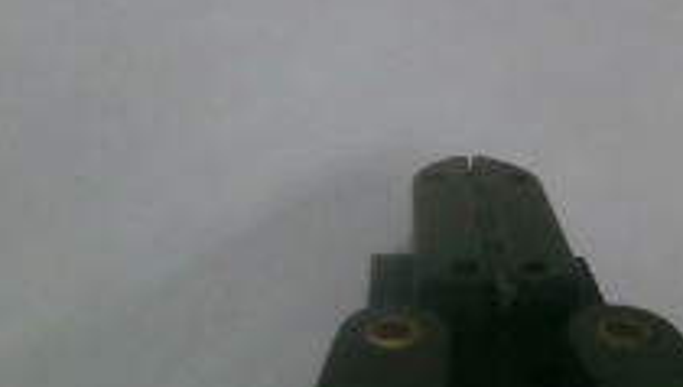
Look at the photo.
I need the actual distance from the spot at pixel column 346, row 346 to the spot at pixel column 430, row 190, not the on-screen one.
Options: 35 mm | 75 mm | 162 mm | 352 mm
35 mm
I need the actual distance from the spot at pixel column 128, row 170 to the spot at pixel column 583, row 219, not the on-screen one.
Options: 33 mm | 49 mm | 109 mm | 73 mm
73 mm
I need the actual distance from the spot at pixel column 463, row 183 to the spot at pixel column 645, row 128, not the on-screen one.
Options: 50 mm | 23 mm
50 mm
